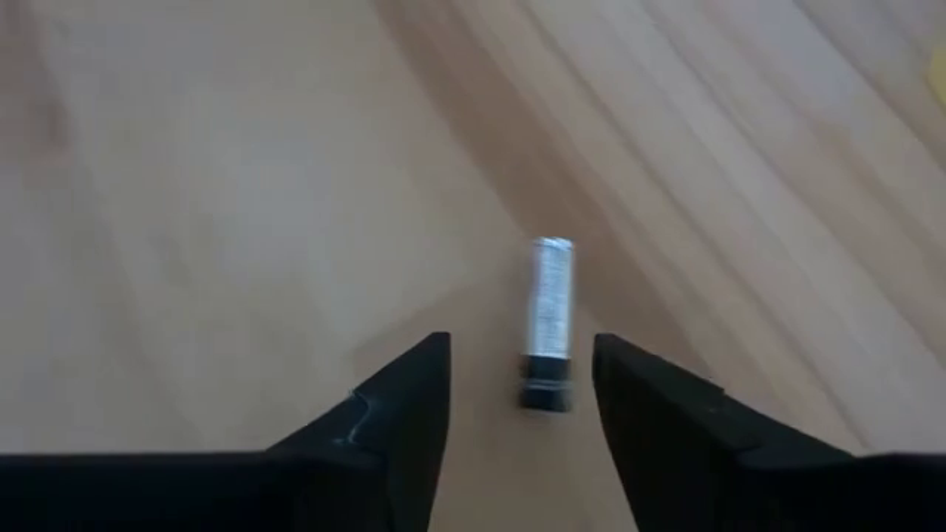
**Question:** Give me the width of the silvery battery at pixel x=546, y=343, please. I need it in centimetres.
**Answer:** approximately 1.3 centimetres

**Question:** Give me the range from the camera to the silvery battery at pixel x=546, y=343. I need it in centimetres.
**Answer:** approximately 13.8 centimetres

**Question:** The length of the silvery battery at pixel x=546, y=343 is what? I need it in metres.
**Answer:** approximately 0.051 metres

